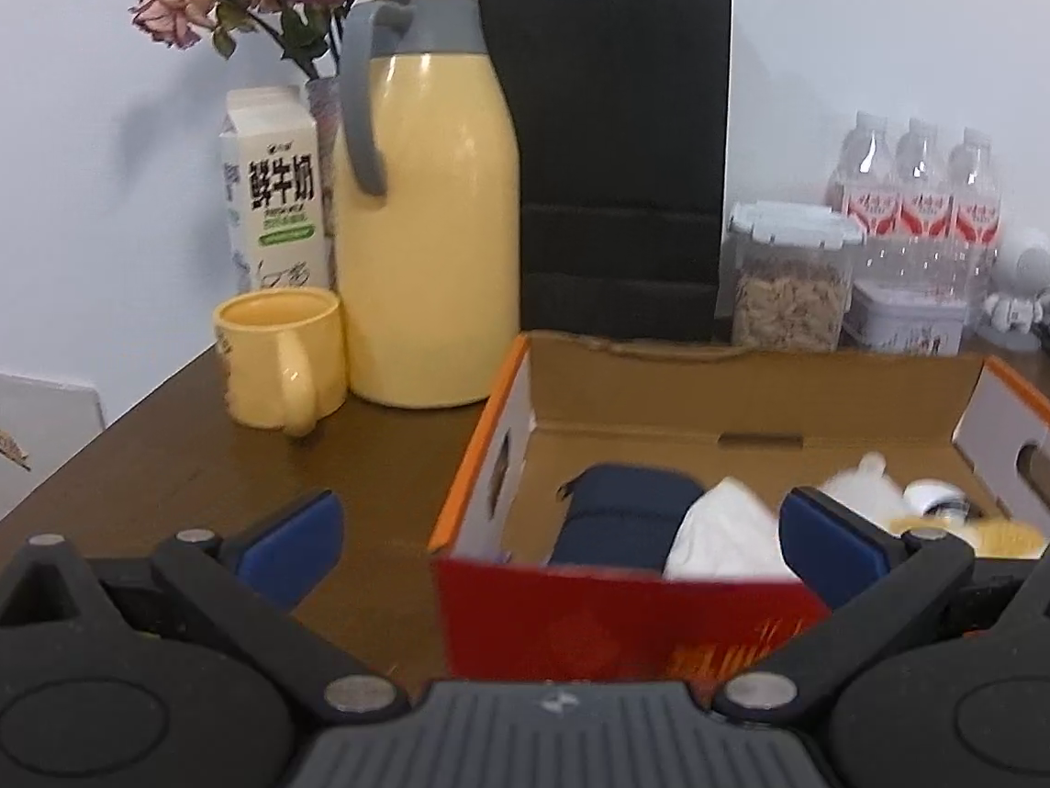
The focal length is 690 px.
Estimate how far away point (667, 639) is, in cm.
22.9
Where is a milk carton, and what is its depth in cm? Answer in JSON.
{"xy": [269, 140], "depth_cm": 51.3}
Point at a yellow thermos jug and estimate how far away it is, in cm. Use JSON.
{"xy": [427, 197], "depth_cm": 44.2}
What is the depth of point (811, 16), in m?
0.61
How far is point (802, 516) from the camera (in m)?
0.13
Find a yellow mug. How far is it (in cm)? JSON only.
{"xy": [279, 343], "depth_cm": 41.5}
